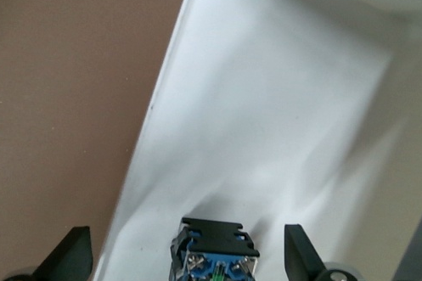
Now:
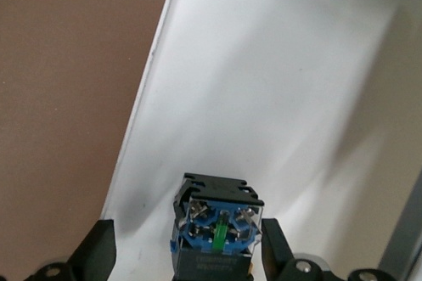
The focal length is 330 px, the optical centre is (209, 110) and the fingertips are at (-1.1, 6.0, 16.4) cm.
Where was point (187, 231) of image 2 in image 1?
out of view
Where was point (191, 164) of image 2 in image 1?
[189, 205]
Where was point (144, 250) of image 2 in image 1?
out of view
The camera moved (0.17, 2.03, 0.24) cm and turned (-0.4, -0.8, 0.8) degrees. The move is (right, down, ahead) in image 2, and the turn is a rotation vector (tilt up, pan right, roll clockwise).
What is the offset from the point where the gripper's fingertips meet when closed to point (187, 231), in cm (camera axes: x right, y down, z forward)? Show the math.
In image 1: out of view, so can't triangulate
Depth by eye ≈ 13.7 cm
Right of the camera = (x − centre x) × depth ÷ focal length = (187 − 209) × 13.7 ÷ 330 = -0.9 cm
Down from the camera = (y − centre y) × depth ÷ focal length = (231 − 110) × 13.7 ÷ 330 = 5.0 cm
Offset = (right, down, depth) − fingertips = (-0.9, 5.0, 13.7) − (-1.1, 6.0, 16.4) = (0.2, -1.0, -2.7) cm
If I closed now, would that point be between the fingertips? maybe
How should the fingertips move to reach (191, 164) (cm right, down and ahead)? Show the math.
In image 1: (189, 205)
Lens distortion: small
Without the rotation = (189, 205) rotated by (0.4, 0.8, -0.8) degrees = (195, 203)
Shift in y = 203 − 164 = 39 px
Pixels from centre = 203 − 110 = 93 px
Depth = (focal length × move down − pixels from centre × move ahead) ÷ shift = (330 × 2.03 − 93 × 0.24) ÷ 39 = (669.9 − 22.32) ÷ 39 = 647.58 ÷ 39 = 16.6 cm
Right of the camera = (x − centre x) × depth ÷ focal length = (191 − 209) × 16.6 ÷ 330 = -0.9 cm
Down from the camera = (y − centre y) × depth ÷ focal length = (164 − 110) × 16.6 ÷ 330 = 2.7 cm
Offset = (right, down, depth) − fingertips = (-0.9, 2.7, 16.6) − (-1.1, 6.0, 16.4) = (0.2, -3.3, 0.2) cm
If I closed now, would that point be between the fingertips? no
